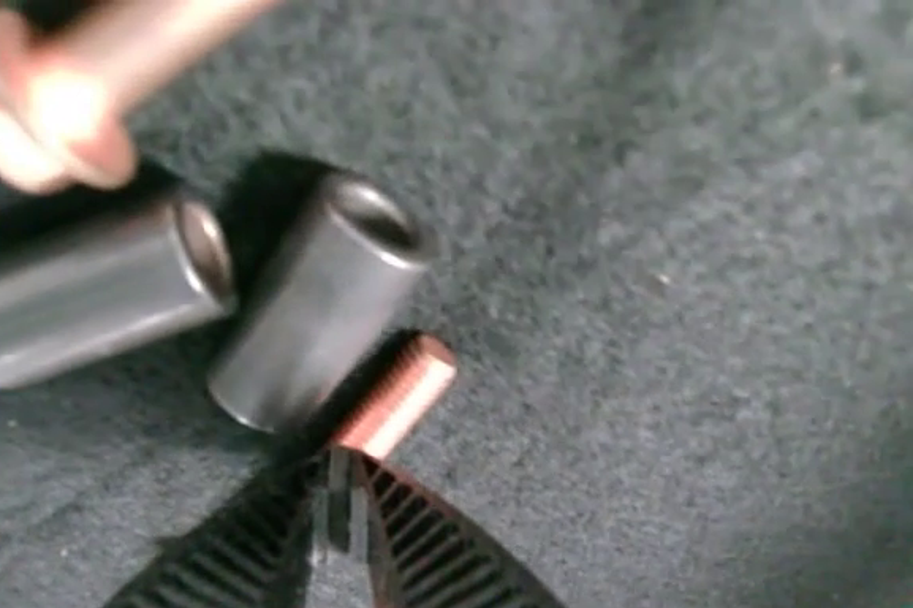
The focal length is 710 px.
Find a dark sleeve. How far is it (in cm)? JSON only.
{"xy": [315, 306], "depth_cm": 9.1}
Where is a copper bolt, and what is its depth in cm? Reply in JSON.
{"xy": [399, 398], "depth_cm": 11.3}
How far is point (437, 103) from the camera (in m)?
0.083
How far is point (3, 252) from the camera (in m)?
0.091
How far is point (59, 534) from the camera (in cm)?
13.2
